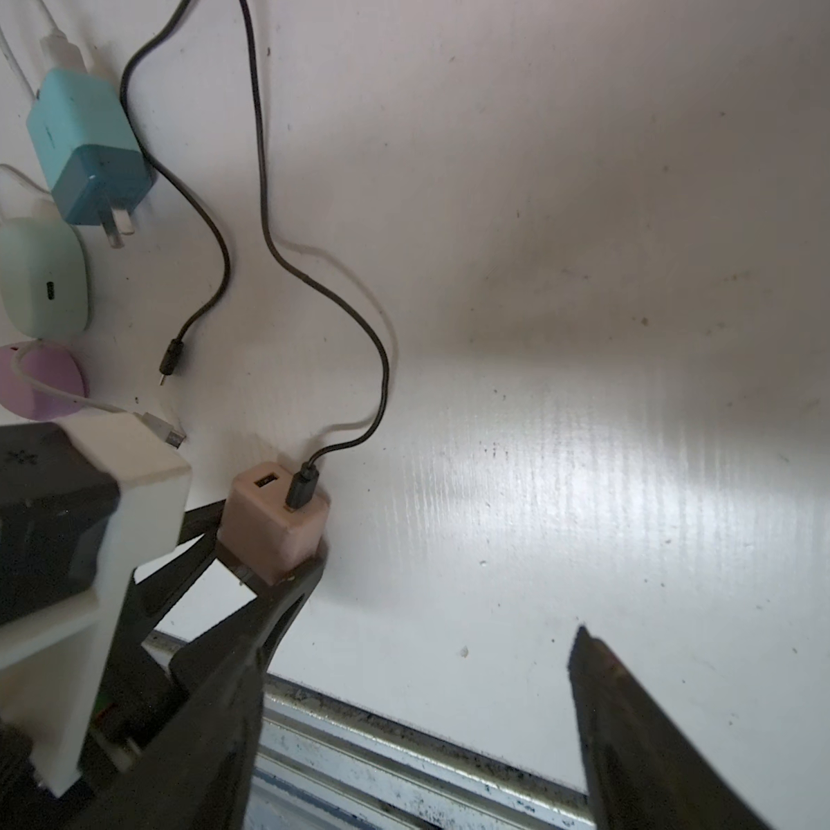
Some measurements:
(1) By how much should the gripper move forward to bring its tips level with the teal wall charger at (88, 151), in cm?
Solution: That'd be 15.4 cm.
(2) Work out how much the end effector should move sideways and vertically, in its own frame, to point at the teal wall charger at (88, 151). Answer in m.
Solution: You'd move 0.137 m to the left and 0.090 m up.
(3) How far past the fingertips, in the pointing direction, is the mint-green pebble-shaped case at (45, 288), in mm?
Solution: Close to 176 mm.
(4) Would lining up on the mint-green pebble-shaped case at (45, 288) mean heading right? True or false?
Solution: false
